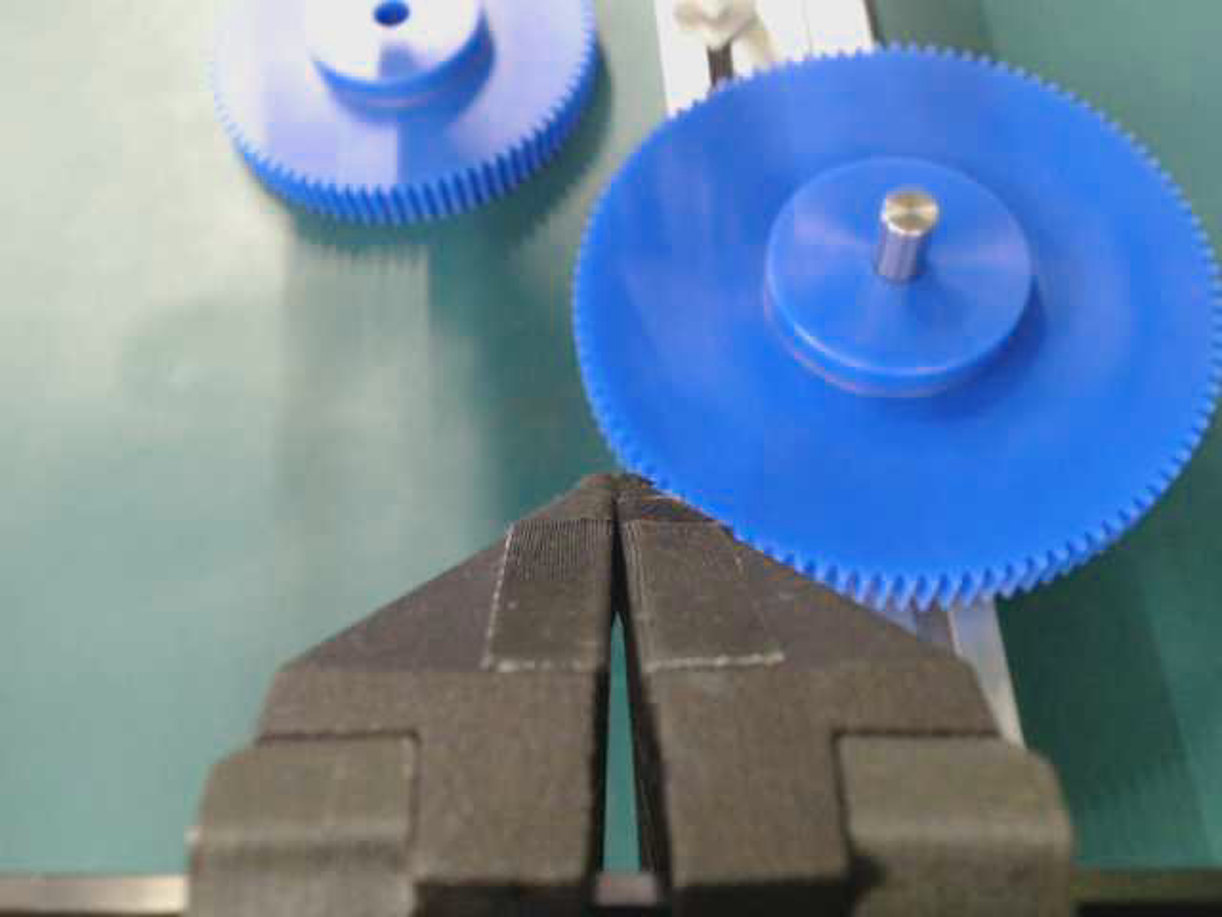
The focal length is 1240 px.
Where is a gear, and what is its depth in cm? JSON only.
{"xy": [944, 434], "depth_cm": 27.1}
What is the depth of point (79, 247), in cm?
37.4
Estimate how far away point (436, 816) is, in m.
0.078
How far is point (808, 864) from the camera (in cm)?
7.7
